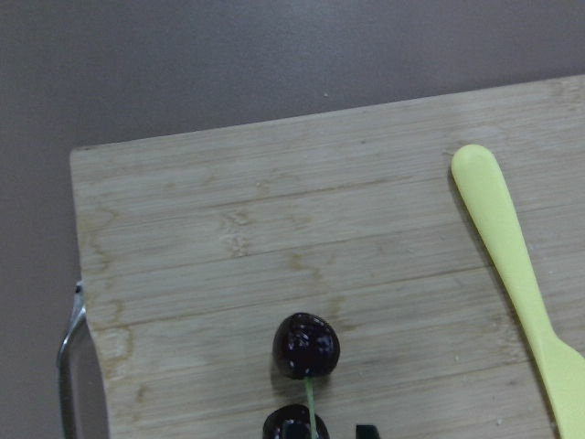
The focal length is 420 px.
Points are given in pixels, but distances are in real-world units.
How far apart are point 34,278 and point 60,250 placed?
0.015m

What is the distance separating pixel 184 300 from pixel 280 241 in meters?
0.042

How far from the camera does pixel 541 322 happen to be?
15.9 cm

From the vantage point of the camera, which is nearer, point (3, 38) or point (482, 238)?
point (482, 238)

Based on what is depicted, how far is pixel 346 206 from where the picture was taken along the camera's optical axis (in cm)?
16.7

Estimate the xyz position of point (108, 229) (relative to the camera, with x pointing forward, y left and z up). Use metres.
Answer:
(0.163, 0.072, -0.004)

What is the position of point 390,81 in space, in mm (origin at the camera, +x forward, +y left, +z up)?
(188, -43, 61)

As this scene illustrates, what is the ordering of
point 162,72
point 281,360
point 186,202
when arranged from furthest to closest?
point 162,72 > point 186,202 > point 281,360

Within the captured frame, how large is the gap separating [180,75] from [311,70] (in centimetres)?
5.8

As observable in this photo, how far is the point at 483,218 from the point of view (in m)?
0.165

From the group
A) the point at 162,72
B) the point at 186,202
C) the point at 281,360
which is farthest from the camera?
the point at 162,72

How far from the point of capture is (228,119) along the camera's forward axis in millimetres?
183

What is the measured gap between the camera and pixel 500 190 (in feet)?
0.543

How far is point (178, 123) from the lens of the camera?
0.596 ft

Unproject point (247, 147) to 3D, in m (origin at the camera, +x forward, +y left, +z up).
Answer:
(0.170, 0.019, 0.028)

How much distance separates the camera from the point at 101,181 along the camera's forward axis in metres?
0.166

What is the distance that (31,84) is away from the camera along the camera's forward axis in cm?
18.4

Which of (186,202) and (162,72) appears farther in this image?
(162,72)

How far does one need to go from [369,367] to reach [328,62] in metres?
0.130

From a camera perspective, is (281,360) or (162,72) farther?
(162,72)

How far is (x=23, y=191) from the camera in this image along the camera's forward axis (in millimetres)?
175

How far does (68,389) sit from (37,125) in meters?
0.109
